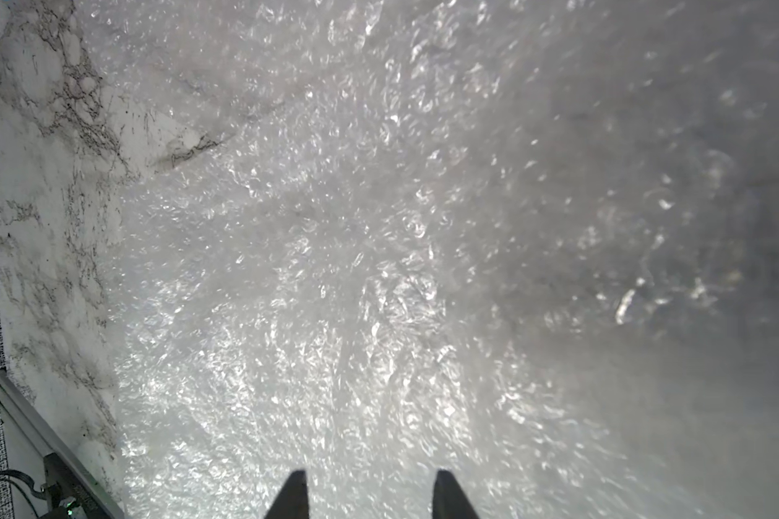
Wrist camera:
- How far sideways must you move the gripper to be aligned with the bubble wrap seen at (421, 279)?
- right: 18 mm
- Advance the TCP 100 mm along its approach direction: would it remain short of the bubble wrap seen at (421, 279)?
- no
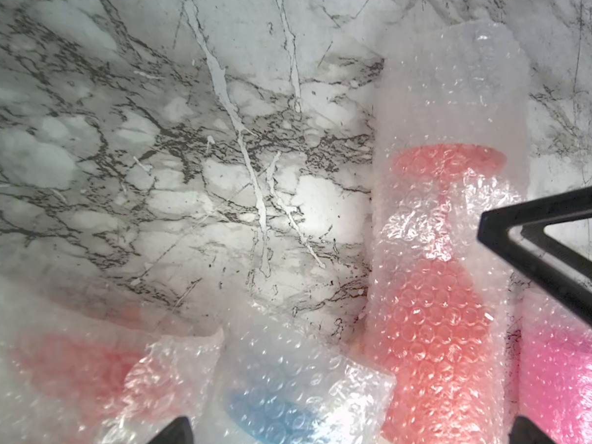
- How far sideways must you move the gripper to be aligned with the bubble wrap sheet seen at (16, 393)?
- left: 110 mm
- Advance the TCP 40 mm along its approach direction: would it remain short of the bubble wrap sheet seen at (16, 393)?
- no
